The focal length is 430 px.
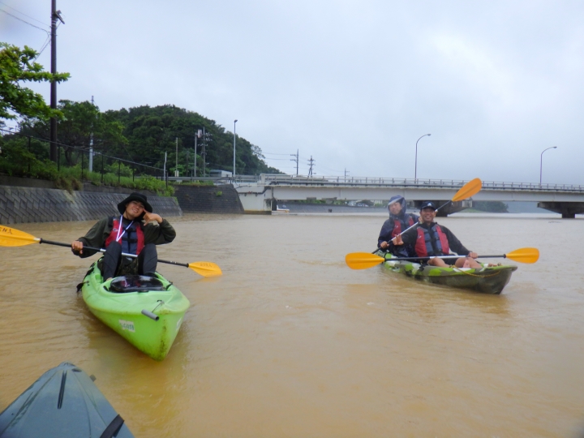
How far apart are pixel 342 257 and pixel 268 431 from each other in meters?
7.33

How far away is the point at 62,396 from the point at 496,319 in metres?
4.15

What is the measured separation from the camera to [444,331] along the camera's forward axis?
13.4ft

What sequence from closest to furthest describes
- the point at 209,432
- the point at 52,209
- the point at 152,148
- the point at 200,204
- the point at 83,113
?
the point at 209,432 → the point at 52,209 → the point at 83,113 → the point at 200,204 → the point at 152,148

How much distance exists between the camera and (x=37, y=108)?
11.8m

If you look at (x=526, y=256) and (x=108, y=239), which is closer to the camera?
(x=108, y=239)

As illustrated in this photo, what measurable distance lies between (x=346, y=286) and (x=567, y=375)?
11.0 ft

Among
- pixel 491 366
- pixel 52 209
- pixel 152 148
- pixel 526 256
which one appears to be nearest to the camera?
pixel 491 366

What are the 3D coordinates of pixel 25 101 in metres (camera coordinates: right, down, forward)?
(-7.18, -3.16, 11.55)

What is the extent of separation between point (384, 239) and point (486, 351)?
422 cm

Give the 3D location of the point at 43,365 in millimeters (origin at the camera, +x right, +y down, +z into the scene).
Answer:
(-1802, 1061, 3109)

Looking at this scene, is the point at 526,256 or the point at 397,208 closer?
the point at 526,256

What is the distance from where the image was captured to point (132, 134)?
59906 mm

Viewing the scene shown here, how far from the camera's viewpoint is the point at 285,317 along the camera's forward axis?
4.46 meters

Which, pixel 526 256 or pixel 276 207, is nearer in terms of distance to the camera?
pixel 526 256

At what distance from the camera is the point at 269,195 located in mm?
36469

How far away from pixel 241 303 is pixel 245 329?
3.26ft

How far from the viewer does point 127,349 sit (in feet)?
11.3

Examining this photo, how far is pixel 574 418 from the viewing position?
2488 millimetres

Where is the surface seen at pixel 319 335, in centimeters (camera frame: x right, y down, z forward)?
(25, 106, 391)

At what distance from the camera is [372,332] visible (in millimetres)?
4043

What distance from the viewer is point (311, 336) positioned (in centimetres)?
388

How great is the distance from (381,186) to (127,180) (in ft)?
68.3
